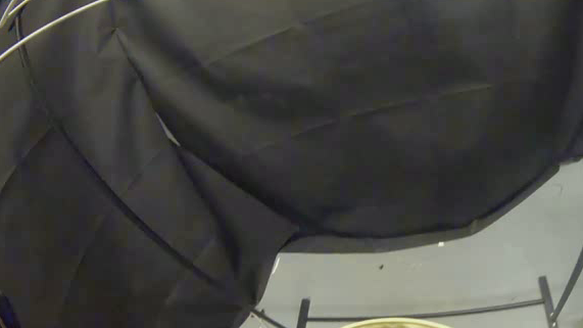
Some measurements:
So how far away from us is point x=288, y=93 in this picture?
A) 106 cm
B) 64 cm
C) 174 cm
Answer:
A
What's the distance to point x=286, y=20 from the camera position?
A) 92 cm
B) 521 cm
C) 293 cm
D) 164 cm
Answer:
A
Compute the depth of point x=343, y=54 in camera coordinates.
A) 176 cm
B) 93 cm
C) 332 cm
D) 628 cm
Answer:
B
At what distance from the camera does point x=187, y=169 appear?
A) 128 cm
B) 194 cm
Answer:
A
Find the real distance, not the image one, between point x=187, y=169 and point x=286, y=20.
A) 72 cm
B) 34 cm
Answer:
A
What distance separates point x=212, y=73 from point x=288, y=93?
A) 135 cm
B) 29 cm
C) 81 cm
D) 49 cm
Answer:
B
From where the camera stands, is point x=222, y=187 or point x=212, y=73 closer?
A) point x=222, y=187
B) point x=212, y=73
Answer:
B
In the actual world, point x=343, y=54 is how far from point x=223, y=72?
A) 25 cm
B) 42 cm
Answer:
B
